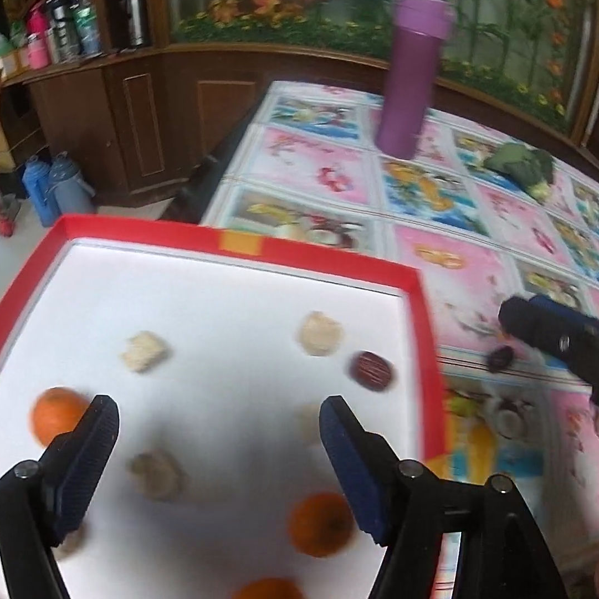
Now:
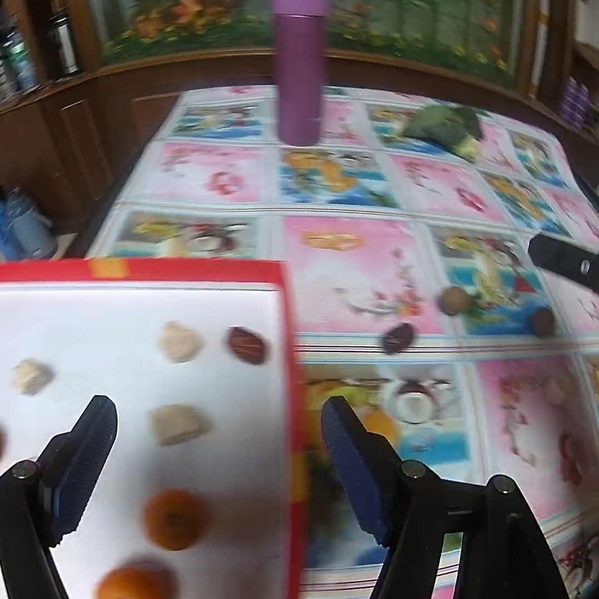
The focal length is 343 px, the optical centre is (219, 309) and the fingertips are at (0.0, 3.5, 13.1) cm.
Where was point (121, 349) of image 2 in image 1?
[254, 334]
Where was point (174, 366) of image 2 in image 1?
[315, 360]
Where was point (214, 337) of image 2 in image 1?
[353, 336]
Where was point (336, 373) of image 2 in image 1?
[451, 383]
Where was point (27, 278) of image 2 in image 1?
[130, 238]
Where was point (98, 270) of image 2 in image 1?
[227, 242]
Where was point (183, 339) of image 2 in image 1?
[328, 333]
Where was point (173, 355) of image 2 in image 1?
[314, 348]
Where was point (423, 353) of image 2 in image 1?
[515, 375]
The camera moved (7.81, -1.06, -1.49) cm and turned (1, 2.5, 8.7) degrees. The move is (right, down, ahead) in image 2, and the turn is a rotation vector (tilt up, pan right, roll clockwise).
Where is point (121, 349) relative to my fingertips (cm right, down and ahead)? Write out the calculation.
Same point in image 1: (254, 334)
Lens distortion: small
With the camera's turn undone = (254, 334) rotated by (-1, -2.5, -8.7) degrees = (243, 335)
Disparity in x = 243 − 121 = 122 px
Pixels from centre = 243 − 219 = 24 px
Depth = (focal length × move right − pixels from centre × move ahead) ÷ disparity = (343 × 7.81 − 24 × (-1.49)) ÷ 122 = (2678.83 − (-35.76)) ÷ 122 = 2714.59 ÷ 122 = 22.3 cm
Right of the camera ≈ -6.6 cm
Down from the camera ≈ 2.7 cm
From the fingertips = (right, down, depth) − fingertips = (-6.6, 2.7, 22.3) − (0.0, 3.5, 13.1) = (-6.6, -0.8, 9.2) cm
If I closed now, would that point be between the fingertips? no
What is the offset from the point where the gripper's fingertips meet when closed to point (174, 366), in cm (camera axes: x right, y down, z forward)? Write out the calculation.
Same point in image 1: (315, 360)
Lens distortion: small
With the camera's turn undone = (315, 360) rotated by (-1, -2.5, -8.7) degrees = (306, 352)
Disparity in x = 306 − 174 = 132 px
Pixels from centre = 306 − 219 = 87 px
Depth = (focal length × move right − pixels from centre × move ahead) ÷ disparity = (343 × 7.81 − 87 × (-1.49)) ÷ 132 = (2678.83 − (-129.63)) ÷ 132 = 2808.46 ÷ 132 = 21.3 cm
Right of the camera = (x − centre x) × depth ÷ focal length = (174 − 219) × 21.3 ÷ 343 = -2.8 cm
Down from the camera = (y − centre y) × depth ÷ focal length = (366 − 309) × 21.3 ÷ 343 = 3.5 cm
From the fingertips = (right, down, depth) − fingertips = (-2.8, 3.5, 21.3) − (0.0, 3.5, 13.1) = (-2.8, 0.0, 8.2) cm
If I closed now, would that point be between the fingertips? no
